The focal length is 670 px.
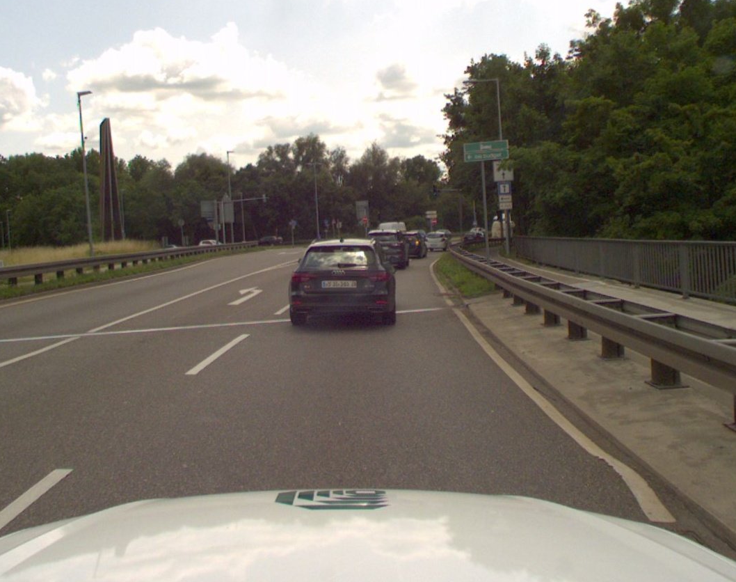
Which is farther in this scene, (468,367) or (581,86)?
(581,86)

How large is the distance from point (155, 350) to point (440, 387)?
418 cm

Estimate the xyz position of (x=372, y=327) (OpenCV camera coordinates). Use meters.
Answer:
(0.03, 0.57, 11.04)

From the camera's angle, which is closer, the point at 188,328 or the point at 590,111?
the point at 188,328

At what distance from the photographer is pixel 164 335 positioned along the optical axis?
1035 cm

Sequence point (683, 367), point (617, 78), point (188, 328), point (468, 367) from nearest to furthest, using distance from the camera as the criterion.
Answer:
point (683, 367) < point (468, 367) < point (188, 328) < point (617, 78)

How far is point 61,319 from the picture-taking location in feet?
41.0

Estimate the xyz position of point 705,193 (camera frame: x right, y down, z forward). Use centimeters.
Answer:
(1077, -314, 2235)

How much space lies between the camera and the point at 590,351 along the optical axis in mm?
7854

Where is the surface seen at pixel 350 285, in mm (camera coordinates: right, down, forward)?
(-320, -112, 10500)

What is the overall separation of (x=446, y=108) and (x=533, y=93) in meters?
19.5

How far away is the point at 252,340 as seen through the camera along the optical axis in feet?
32.0

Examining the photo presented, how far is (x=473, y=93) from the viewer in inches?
1671

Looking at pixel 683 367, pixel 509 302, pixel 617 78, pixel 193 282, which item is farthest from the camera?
pixel 617 78

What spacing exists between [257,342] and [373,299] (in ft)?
6.39

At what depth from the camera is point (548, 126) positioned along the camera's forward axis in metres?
29.0

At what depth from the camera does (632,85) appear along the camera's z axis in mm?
28037

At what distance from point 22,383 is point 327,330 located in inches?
189

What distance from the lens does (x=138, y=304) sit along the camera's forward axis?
15.2m

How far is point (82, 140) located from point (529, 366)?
2863 centimetres

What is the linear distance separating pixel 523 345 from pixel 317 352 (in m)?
2.60

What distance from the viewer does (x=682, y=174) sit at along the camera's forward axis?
773 inches

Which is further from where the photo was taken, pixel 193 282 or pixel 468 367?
pixel 193 282
